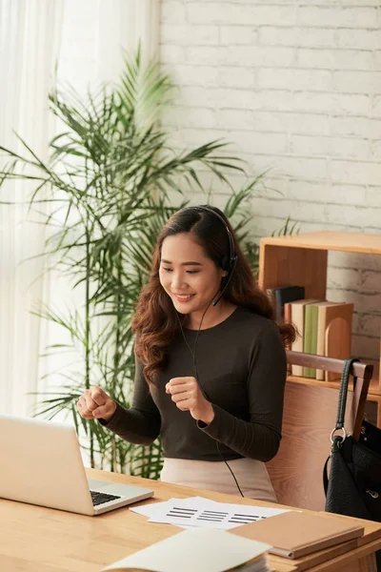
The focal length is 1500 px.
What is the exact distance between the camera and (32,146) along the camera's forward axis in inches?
220

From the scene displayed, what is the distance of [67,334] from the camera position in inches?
243

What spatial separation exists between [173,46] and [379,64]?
1.08 m

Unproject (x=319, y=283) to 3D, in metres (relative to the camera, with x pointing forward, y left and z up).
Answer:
(5.51, -0.48, 0.01)

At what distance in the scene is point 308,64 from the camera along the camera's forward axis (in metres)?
5.77

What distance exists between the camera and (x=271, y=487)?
3836 millimetres

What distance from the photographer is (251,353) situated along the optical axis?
12.6ft

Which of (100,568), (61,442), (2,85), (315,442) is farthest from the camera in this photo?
(2,85)

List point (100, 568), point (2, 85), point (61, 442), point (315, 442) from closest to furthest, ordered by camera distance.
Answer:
point (100, 568) < point (61, 442) < point (315, 442) < point (2, 85)

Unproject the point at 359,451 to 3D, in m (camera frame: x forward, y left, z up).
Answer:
(3.72, -0.42, -0.41)

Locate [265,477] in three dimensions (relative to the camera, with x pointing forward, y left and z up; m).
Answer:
(3.83, -0.19, -0.49)

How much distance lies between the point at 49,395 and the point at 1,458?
287cm

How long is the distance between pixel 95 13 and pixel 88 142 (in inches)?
28.6

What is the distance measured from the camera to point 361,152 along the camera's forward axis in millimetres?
5629

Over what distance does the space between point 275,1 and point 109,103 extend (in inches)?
31.2

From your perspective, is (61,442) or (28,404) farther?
(28,404)

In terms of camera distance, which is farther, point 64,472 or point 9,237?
point 9,237

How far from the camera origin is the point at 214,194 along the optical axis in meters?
6.19

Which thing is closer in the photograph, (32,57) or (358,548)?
(358,548)

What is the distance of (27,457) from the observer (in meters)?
3.08

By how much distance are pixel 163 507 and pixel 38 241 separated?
272cm

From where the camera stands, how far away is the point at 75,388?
235 inches

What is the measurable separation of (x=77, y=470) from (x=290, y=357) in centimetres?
130
